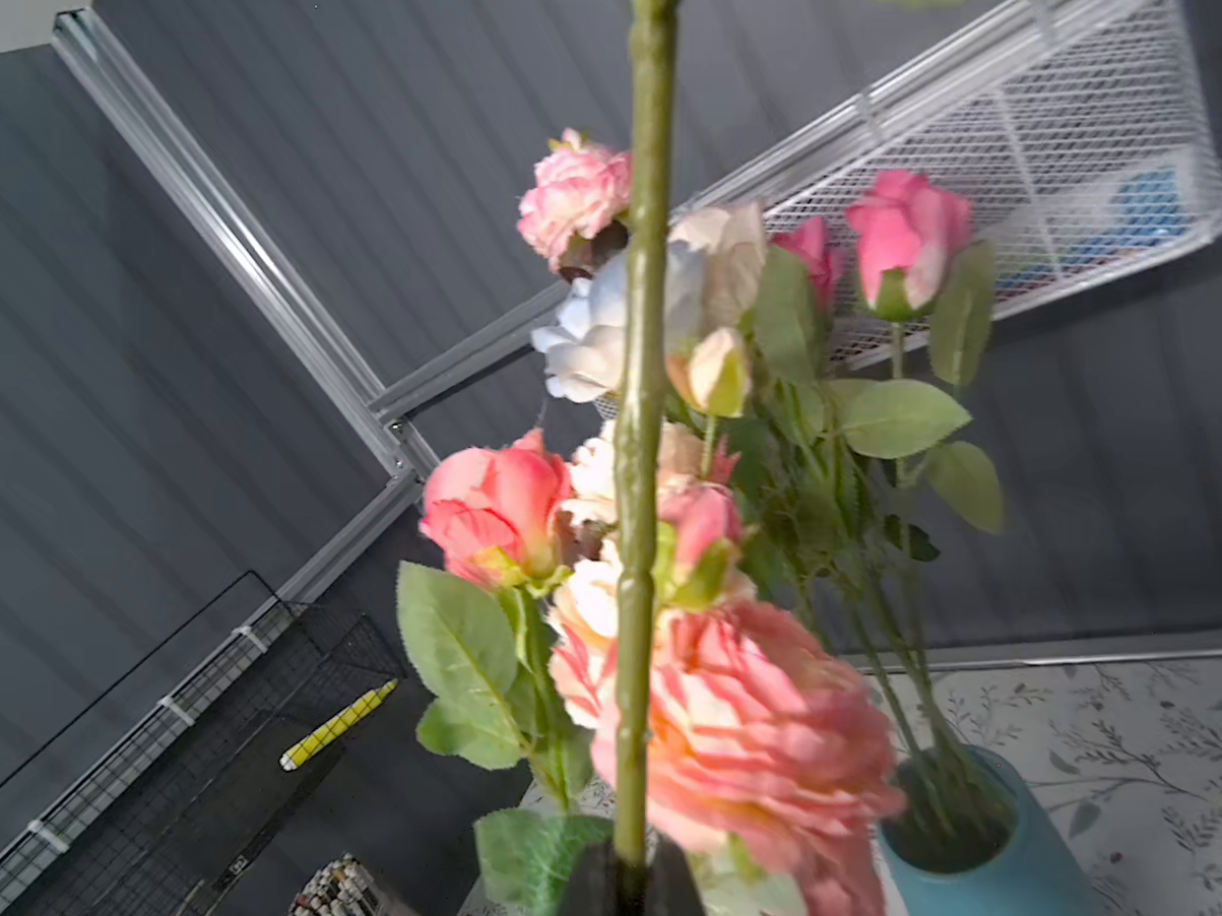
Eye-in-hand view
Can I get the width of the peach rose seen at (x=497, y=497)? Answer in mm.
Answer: 63mm.
